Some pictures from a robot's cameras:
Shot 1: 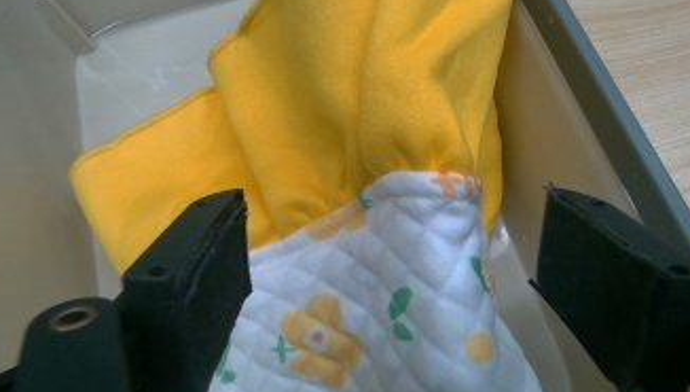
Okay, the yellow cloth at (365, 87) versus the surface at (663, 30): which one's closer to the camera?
The yellow cloth at (365, 87)
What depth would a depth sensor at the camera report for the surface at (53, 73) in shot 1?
21.4 centimeters
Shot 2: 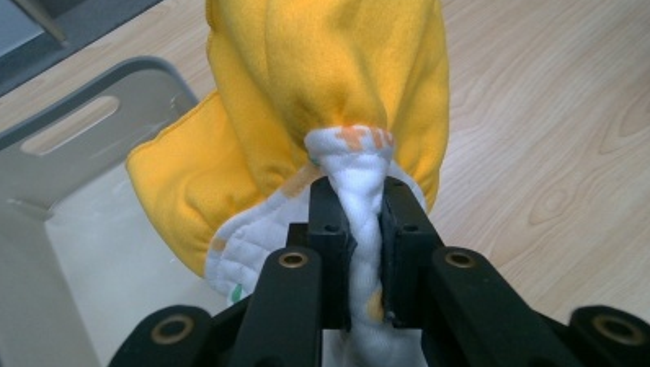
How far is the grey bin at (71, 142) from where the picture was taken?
30.2 centimeters
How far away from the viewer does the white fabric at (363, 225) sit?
8.4 centimeters
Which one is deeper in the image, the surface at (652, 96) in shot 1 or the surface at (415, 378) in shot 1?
The surface at (652, 96) in shot 1
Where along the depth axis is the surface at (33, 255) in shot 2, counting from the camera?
29.2 centimeters
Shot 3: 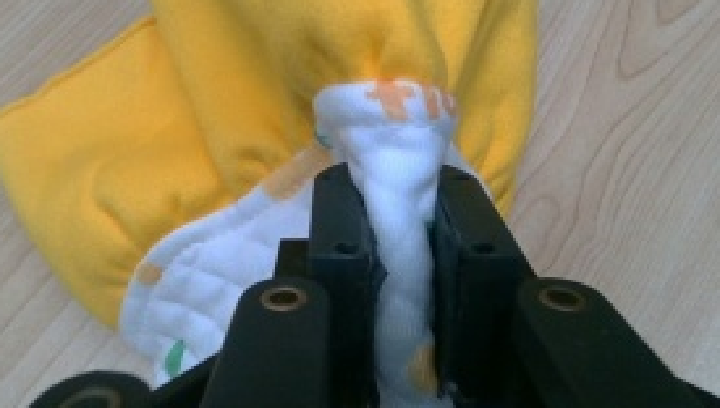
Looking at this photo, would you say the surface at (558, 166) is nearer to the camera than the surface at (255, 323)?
No
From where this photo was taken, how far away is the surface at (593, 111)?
19.9 centimeters
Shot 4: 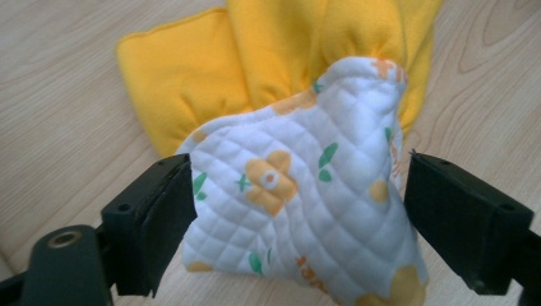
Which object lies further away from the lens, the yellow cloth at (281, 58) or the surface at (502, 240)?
The yellow cloth at (281, 58)
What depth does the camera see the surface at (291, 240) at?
10.8 centimeters
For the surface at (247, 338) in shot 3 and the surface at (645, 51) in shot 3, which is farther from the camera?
The surface at (645, 51) in shot 3
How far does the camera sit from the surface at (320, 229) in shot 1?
14.9 centimeters
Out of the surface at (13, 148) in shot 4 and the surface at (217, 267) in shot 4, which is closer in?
The surface at (217, 267) in shot 4
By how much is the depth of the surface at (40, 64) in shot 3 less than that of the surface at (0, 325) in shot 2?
3.2 centimeters
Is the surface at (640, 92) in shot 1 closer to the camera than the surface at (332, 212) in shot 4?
No
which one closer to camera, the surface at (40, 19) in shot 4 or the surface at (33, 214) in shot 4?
The surface at (33, 214) in shot 4
